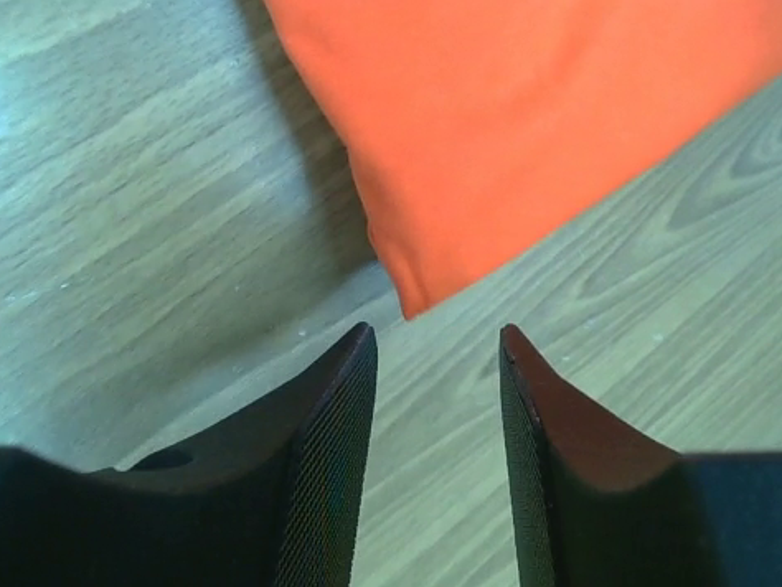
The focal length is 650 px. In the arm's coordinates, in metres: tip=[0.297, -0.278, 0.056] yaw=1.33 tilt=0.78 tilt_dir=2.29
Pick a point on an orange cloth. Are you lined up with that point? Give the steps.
Orange cloth: at (513, 28)
Going straight down, the gripper lands at: (365, 287)
Gap right in the image ≈ 0.038 m
Gap up in the image ≈ 0.070 m
Image right, in the arm's axes = (cos(yaw), sin(yaw)) = (cos(1.33), sin(1.33)) = (0.238, 0.971)
Image up, in the arm's axes = (-sin(yaw), cos(yaw)) = (-0.971, 0.238)
Move = gap right × image right + gap up × image up = 0.038 × (0.238, 0.971) + 0.070 × (-0.971, 0.238) = (-0.059, 0.054) m
Target = tip + move = (0.297, -0.278) + (-0.059, 0.054) = (0.238, -0.224) m
Length of the move = √((-0.059)² + 0.054²) = 0.080 m
Lined up (within 0.02 m)? 0.080 ≥ 0.02, so no
